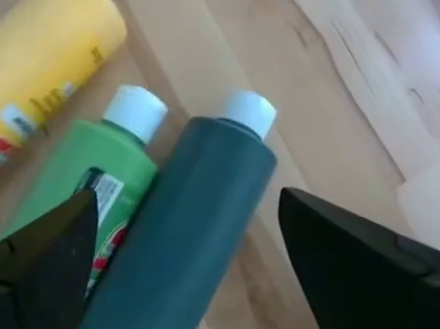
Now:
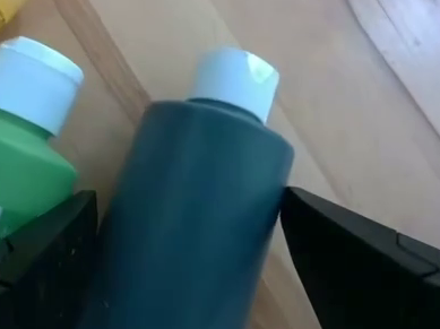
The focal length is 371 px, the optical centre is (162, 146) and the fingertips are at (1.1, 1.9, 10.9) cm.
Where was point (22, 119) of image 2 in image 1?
[127, 131]
